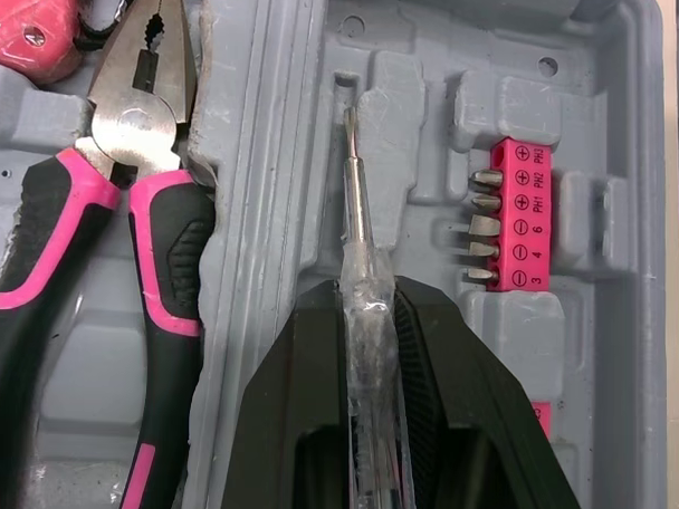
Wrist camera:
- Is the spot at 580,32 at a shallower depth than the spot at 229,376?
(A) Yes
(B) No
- (B)
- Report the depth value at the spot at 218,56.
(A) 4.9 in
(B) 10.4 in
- (A)
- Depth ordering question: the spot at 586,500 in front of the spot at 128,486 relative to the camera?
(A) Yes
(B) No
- (B)
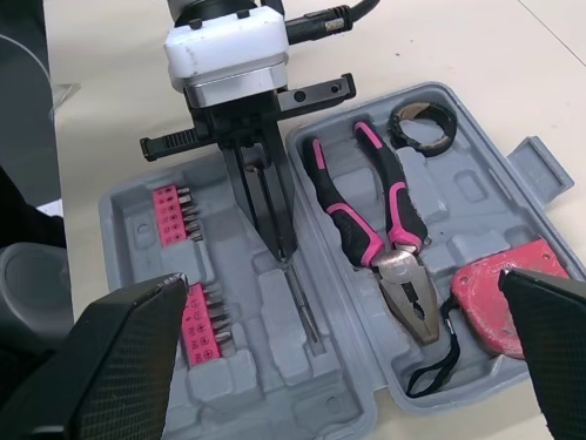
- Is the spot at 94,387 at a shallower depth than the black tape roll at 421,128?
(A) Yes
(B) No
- (A)
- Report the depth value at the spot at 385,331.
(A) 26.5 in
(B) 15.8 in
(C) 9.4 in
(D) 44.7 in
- (C)
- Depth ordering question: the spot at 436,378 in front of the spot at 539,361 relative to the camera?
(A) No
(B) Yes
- (A)
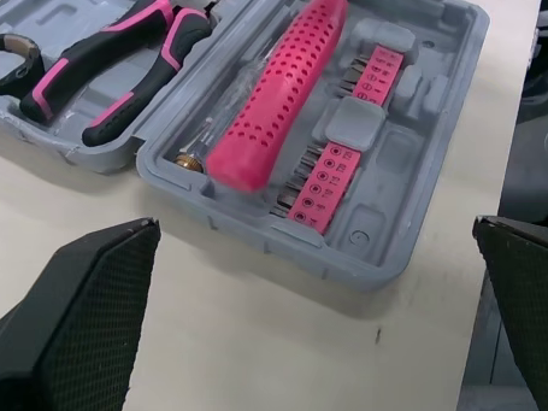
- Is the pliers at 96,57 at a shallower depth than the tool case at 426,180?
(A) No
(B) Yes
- (A)
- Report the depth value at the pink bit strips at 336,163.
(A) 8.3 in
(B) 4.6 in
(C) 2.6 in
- (A)
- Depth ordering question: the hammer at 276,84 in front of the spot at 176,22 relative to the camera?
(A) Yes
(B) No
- (A)
